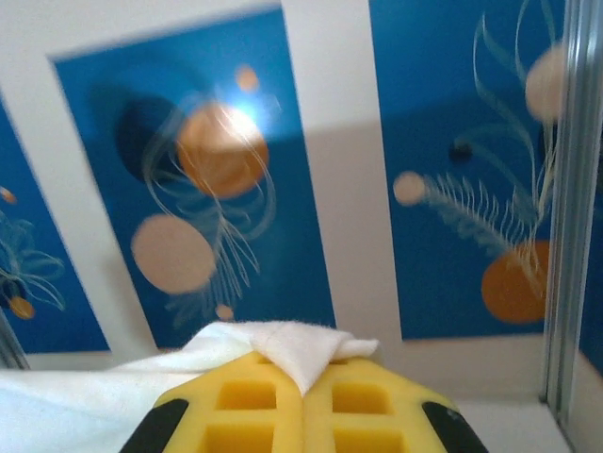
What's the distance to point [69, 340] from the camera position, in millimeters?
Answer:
Roughly 869 millimeters.
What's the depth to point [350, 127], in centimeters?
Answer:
Roughly 58.9 centimeters.
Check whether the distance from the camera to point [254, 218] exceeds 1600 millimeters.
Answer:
Nope.
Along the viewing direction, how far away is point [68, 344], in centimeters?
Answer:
Roughly 87.7 centimeters.
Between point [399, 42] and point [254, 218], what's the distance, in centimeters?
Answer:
Roughly 36.6 centimeters.
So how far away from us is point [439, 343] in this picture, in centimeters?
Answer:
Roughly 70.6 centimeters.
